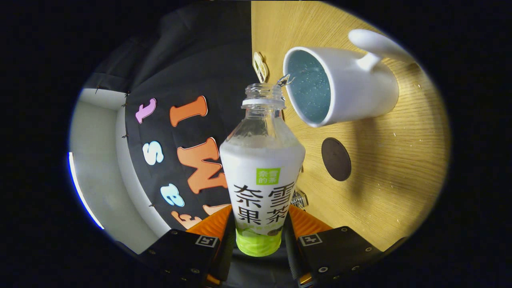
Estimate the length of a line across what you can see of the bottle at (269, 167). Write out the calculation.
Actual size ≈ 5.3 cm
Edge pixels: (225, 176), (302, 161)
Size in the image = sqrt((302 - 225)^2 + (176 - 161)^2) = 78 px
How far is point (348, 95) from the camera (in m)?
0.078
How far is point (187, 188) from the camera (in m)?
0.799
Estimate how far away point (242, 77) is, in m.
0.746
